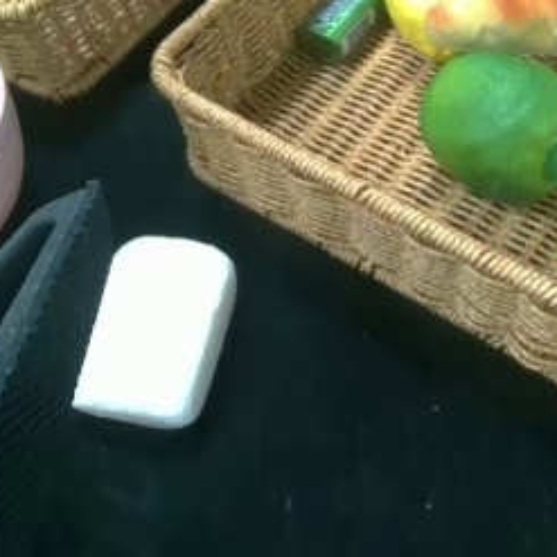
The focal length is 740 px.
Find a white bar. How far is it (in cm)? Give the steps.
Position in the image: (158, 328)
Opposite edges: (134, 422), (184, 240)
Span in the image = √((184 − 134)² + (422 − 240)²) = 189 px
Physical span ≈ 8.6 cm
Depth = focal length × physical span ÷ span in the image = 740 × 8.6 ÷ 189 = 33.7 cm
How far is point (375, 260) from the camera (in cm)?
33.6
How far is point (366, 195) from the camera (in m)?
0.290
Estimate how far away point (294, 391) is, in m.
0.324
